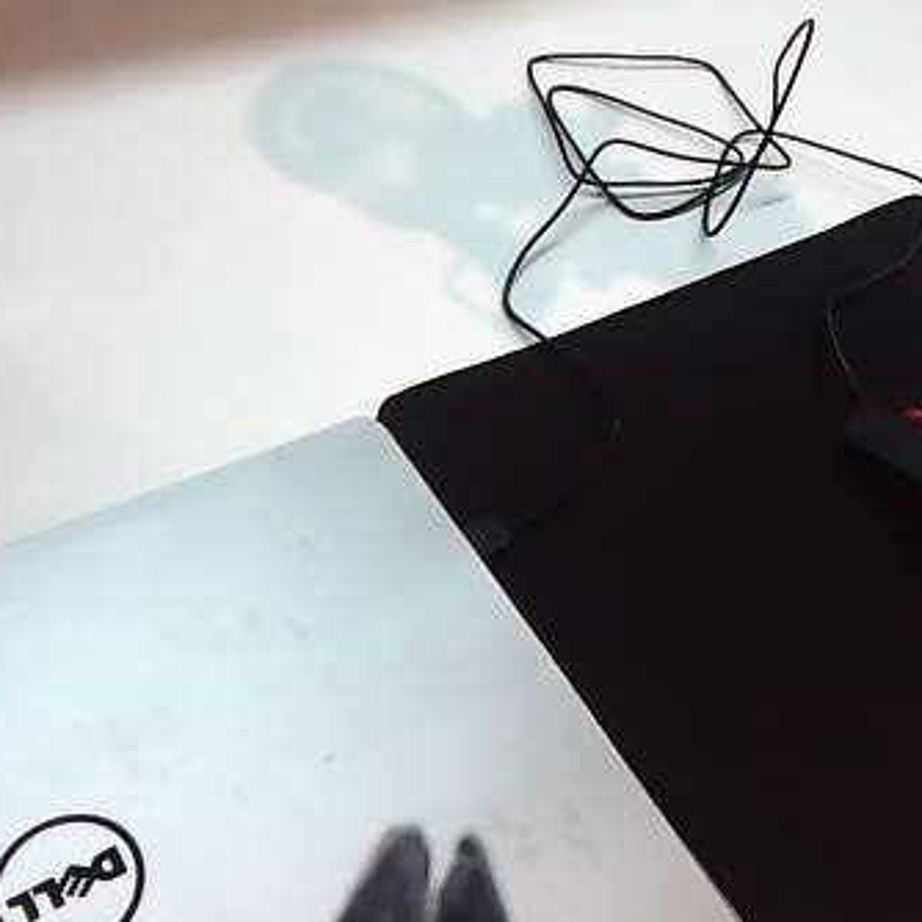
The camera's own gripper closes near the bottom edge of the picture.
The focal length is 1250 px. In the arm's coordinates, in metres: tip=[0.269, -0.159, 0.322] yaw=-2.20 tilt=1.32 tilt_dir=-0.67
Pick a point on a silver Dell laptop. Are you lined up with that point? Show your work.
Silver Dell laptop: at (70, 793)
Where the gripper would land if it went straight down: below the image
Error right in the image ≈ -0.090 m
Error up in the image ≈ 0.139 m
Image right, in the arm's axes = (cos(yaw), sin(yaw)) = (cos(-2.20), sin(-2.20)) = (-0.589, -0.808)
Image up, in the arm's axes = (-sin(yaw), cos(yaw)) = (0.808, -0.589)
Move = error right × image right + error up × image up = -0.090 × (-0.589, -0.808) + 0.139 × (0.808, -0.589) = (0.165, -0.009) m
New position = tip + move = (0.269, -0.159) + (0.165, -0.009) = (0.434, -0.168) m
Length of the move = √(0.165² + (-0.009)²) = 0.165 m
Lined up (within 0.02 m)? 0.165 ≥ 0.02, so no
